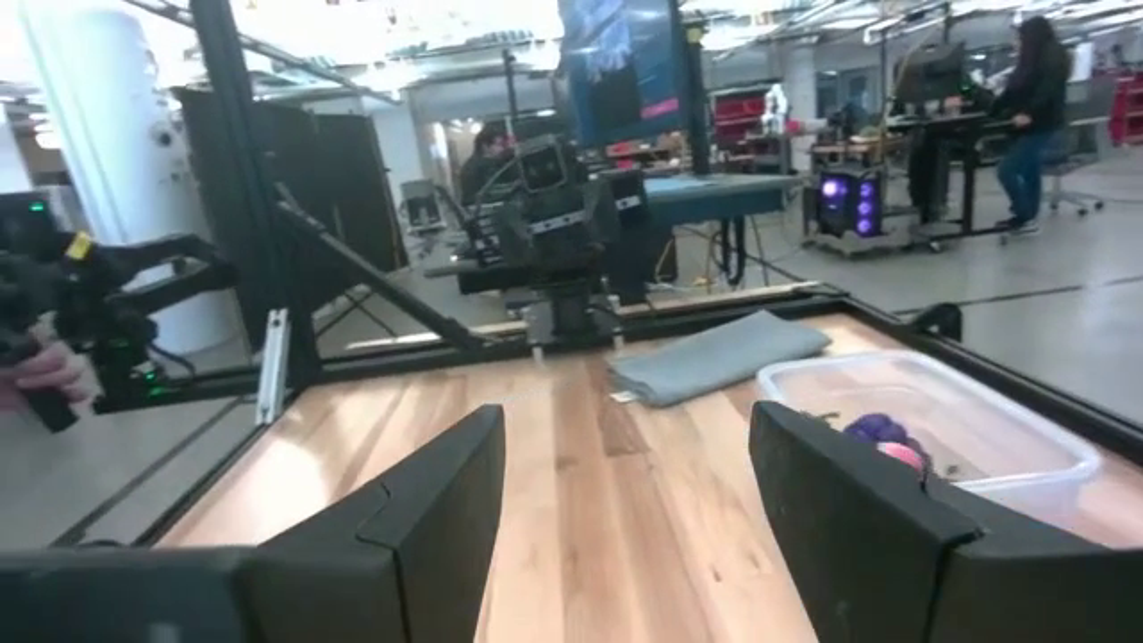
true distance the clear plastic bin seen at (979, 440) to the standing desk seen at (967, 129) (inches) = 186
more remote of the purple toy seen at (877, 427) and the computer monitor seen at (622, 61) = computer monitor
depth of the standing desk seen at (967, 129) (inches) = 161
